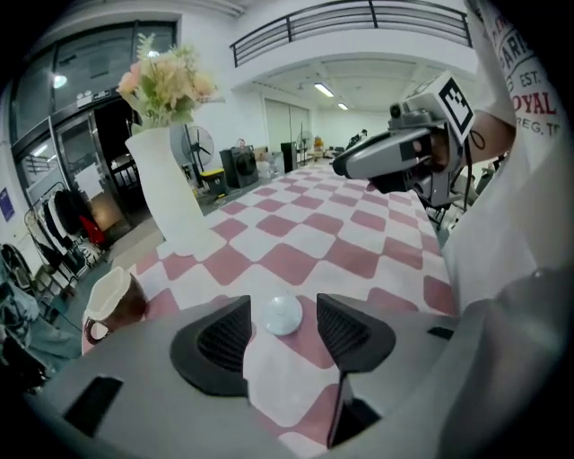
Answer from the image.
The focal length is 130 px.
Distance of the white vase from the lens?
Approximately 176 millimeters
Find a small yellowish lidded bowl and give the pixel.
I can't spot any small yellowish lidded bowl.
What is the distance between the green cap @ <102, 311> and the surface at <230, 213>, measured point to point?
I don't see the green cap anywhere in the frame.
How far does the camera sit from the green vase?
I can't spot any green vase.
